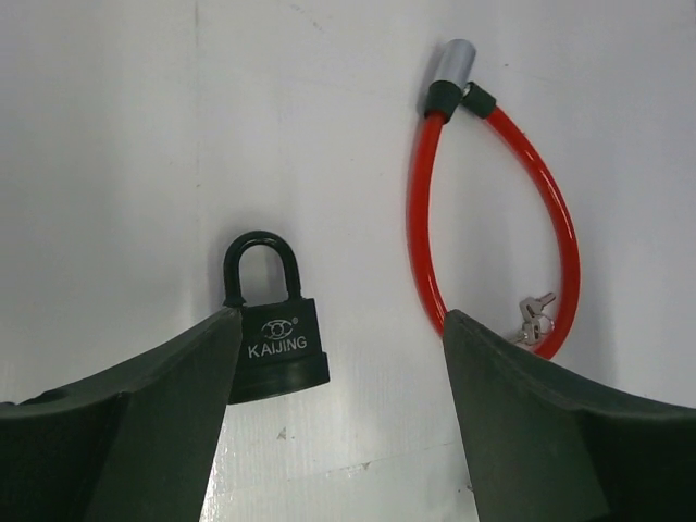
How far would the fingers have to move in a straight line to touch the black padlock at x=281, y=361?

About 8.1 cm.

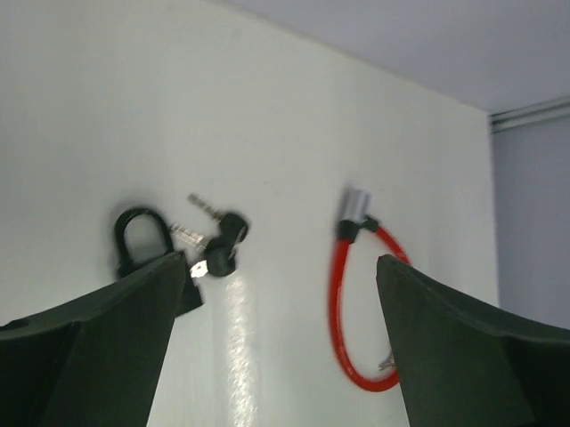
How far would the fingers have to move in a straight line to touch the key at x=232, y=224?

About 17.1 cm.

